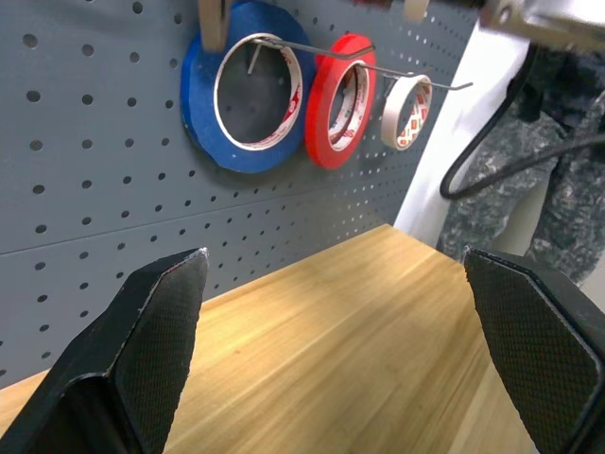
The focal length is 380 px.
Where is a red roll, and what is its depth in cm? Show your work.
Position in the image: (328, 151)
Opposite edges: (327, 168), (348, 61)
Apparent span = √((348 - 327)² + (168 - 61)²) = 109 px
Real span ≈ 9.9 cm
Depth = focal length × real span / apparent span = 380 × 9.9 / 109 = 34.5 cm
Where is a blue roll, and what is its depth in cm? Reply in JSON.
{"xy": [252, 18], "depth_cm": 23.6}
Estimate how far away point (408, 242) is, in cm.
60.3
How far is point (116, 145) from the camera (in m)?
0.223
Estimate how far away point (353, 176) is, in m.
0.472
